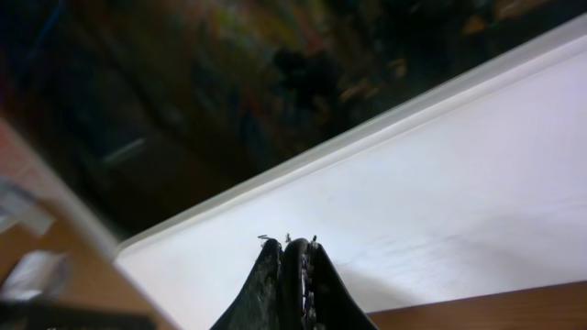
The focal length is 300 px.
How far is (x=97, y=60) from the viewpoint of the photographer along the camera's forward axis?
1.11 metres

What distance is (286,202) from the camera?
56.5 centimetres

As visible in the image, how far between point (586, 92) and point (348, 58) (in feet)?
6.25

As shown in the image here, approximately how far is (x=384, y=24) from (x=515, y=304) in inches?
73.06

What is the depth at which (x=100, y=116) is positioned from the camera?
1027mm

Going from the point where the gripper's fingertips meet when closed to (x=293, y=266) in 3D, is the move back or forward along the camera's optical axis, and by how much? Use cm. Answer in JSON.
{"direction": "back", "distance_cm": 1.8}

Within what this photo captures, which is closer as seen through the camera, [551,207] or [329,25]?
[551,207]

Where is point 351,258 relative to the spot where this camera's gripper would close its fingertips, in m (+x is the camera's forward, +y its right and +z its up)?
(0.487, 0.119, -0.152)

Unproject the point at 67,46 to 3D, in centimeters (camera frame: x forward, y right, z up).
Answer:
(103.4, -78.5, 41.3)

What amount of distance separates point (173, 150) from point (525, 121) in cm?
114.1

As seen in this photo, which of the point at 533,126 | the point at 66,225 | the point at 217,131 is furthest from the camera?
the point at 217,131

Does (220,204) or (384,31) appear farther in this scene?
(384,31)

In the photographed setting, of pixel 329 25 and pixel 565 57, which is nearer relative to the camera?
pixel 565 57

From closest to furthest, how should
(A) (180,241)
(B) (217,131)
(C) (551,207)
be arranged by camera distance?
(C) (551,207) < (A) (180,241) < (B) (217,131)

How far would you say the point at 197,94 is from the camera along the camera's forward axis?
147.0 cm

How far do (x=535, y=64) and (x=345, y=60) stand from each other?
6.241 feet

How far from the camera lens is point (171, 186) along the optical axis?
3.718ft

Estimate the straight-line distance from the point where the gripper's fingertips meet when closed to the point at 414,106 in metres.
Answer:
0.41

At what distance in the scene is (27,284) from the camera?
0.23 m

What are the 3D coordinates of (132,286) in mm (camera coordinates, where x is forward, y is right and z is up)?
(881, -473, -366)

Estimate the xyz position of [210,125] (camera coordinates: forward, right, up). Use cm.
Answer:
(145.1, -39.2, 18.9)

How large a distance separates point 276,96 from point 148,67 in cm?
97.5

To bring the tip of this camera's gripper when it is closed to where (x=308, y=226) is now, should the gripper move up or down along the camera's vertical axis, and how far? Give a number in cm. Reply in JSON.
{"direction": "down", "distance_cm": 8.7}

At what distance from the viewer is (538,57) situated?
353 mm

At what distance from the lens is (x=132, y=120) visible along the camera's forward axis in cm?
112.2

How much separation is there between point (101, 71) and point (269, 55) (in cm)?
139.6

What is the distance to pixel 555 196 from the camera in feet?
1.37
